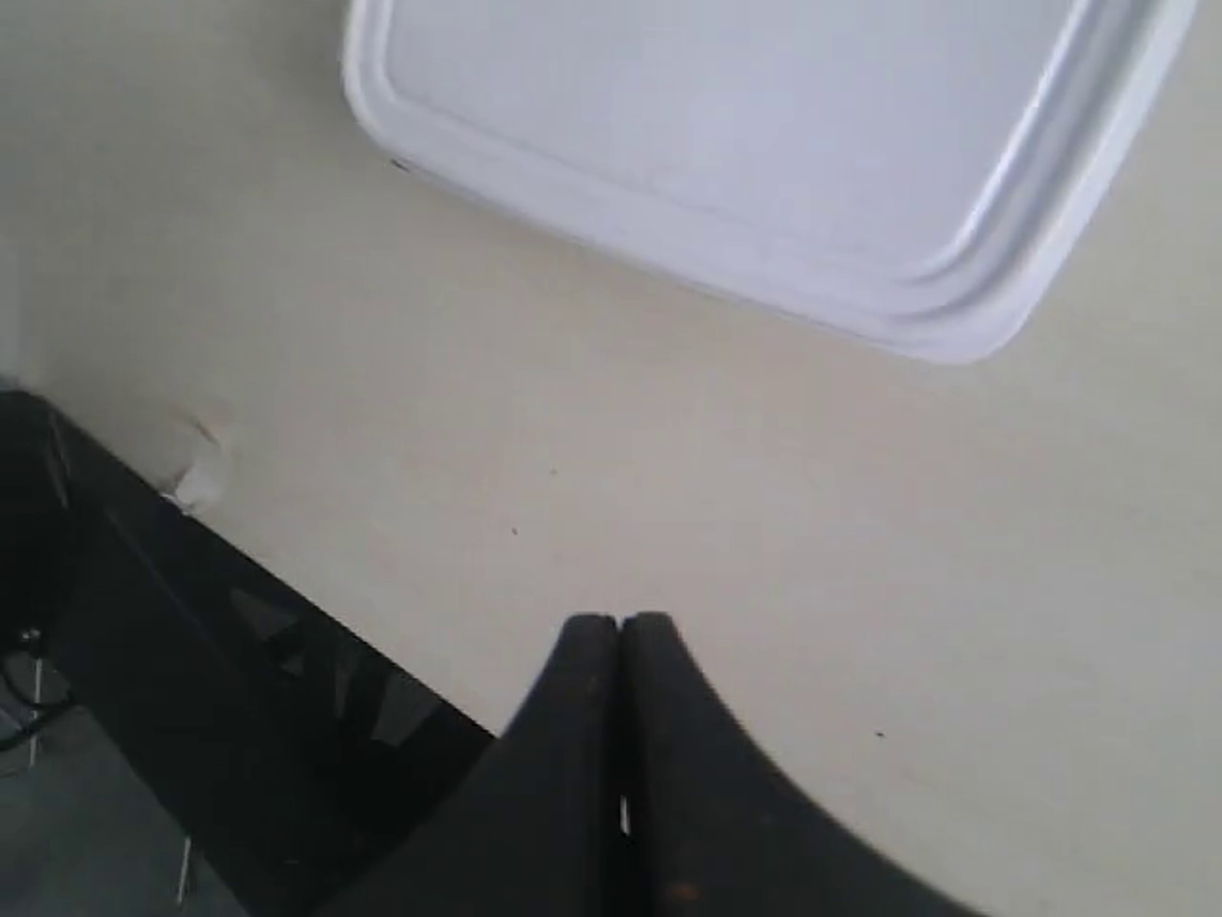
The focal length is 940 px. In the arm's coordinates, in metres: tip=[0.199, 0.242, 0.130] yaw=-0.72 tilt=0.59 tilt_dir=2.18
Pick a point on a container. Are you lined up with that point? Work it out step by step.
Container: pixel (764, 134)
Where the gripper would land: (930, 446)
Offset right in the picture ≈ -0.028 m
Offset up in the picture ≈ 0.076 m
Picture right, in the arm's axes = (cos(yaw), sin(yaw)) = (cos(-0.72), sin(-0.72)) = (0.752, -0.659)
Picture up, in the arm's axes = (-sin(yaw), cos(yaw)) = (0.659, 0.752)
Move = offset right × picture right + offset up × picture up = -0.028 × (0.752, -0.659) + 0.076 × (0.659, 0.752) = (0.029, 0.076) m
Target = tip + move = (0.199, 0.242) + (0.029, 0.076) = (0.228, 0.318) m
Distance to move = √(0.029² + 0.076²) = 0.081 m
Lined up (within 0.02 m)? 0.081 ≥ 0.02, so no
